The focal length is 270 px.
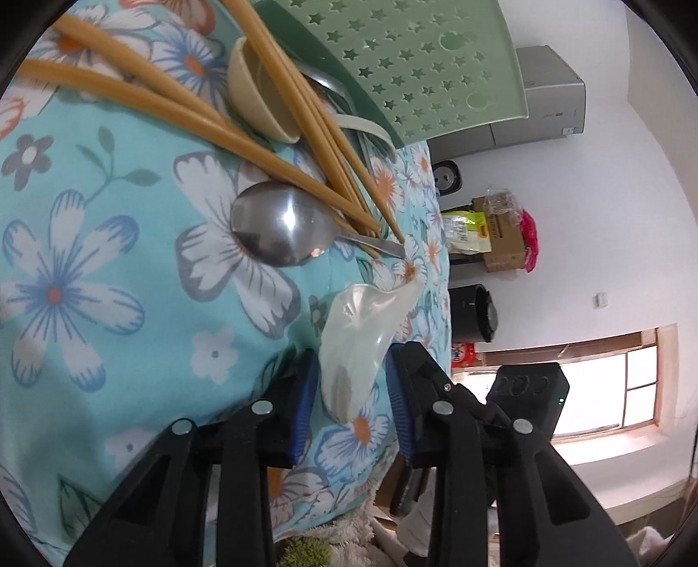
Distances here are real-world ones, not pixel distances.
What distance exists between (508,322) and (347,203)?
187.2cm

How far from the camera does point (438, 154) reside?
1.929m

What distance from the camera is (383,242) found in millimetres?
179

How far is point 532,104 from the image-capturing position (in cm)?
118.3

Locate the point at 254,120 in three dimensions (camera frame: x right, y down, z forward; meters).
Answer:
(-0.035, -0.065, 0.081)

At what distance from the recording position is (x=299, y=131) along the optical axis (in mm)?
108

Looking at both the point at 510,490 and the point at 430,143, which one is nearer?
the point at 510,490

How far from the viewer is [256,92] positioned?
0.071m

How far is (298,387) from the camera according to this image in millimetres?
85

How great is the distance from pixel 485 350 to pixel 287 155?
76.43 inches

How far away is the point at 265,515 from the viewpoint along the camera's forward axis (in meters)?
0.042

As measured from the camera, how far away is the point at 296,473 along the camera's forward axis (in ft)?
0.310

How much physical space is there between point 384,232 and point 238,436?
0.530ft

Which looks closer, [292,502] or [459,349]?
[292,502]

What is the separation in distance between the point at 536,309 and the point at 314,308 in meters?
1.916

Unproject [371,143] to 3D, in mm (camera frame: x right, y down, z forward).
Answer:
(17, -118, 187)

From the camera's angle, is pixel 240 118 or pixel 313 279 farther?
pixel 313 279
